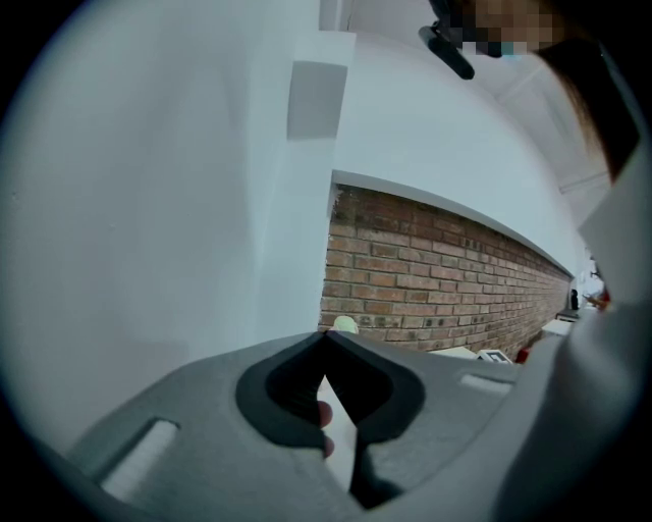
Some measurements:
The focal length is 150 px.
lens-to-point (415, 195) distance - 501mm.
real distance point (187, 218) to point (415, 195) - 647mm.
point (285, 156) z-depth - 380mm.
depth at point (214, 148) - 162mm.
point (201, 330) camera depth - 190mm.
